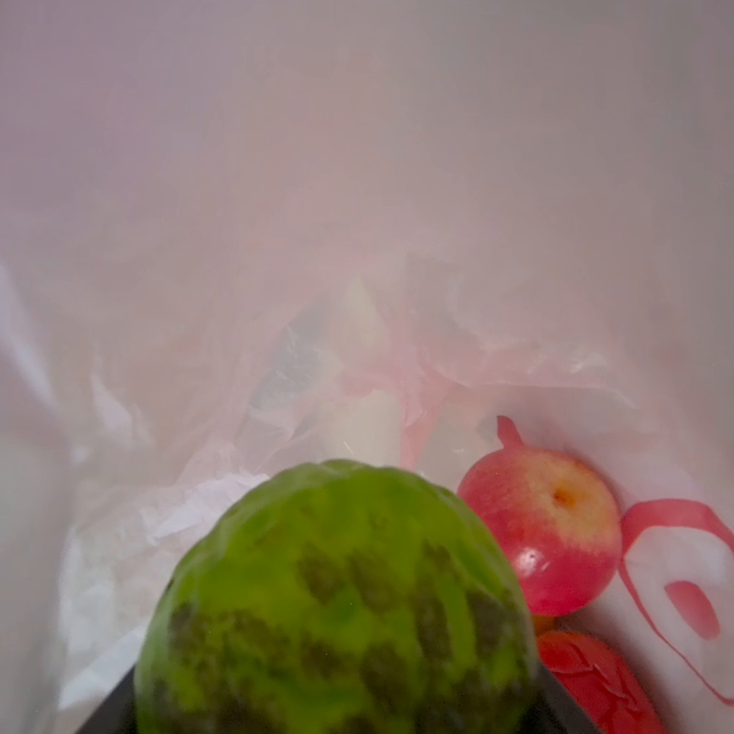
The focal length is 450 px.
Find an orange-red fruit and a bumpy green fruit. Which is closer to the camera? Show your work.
Orange-red fruit: at (579, 658), depth ≈ 17.2 cm
Bumpy green fruit: at (339, 653), depth ≈ 6.1 cm
Compare the depths: 6.1 < 17.2
Closer to the camera: bumpy green fruit
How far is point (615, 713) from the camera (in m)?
0.162
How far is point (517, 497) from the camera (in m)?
0.162
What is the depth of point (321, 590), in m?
0.064
